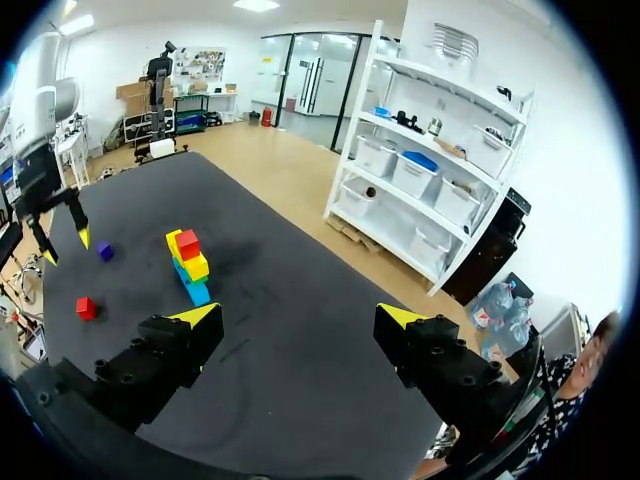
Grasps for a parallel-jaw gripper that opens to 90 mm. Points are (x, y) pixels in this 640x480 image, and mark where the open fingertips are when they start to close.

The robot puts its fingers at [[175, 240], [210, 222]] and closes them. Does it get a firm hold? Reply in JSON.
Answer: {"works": false, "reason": "slips"}

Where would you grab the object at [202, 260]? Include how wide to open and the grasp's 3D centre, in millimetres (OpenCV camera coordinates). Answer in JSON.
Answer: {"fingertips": [[164, 258], [203, 236]], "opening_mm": 77, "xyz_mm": [-192, 22, 294]}

